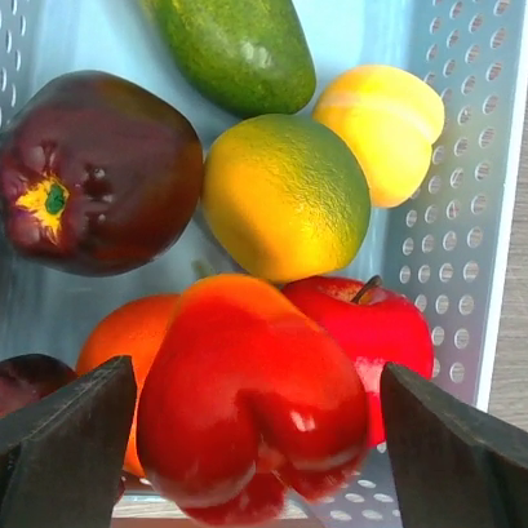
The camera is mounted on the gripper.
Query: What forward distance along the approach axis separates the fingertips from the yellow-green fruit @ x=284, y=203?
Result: 6.7 centimetres
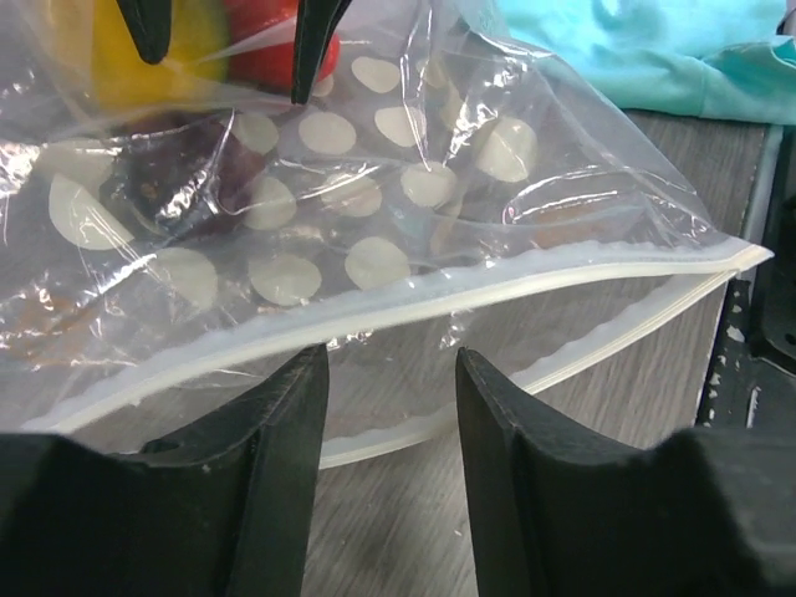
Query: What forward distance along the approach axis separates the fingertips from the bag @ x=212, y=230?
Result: 7.3 centimetres
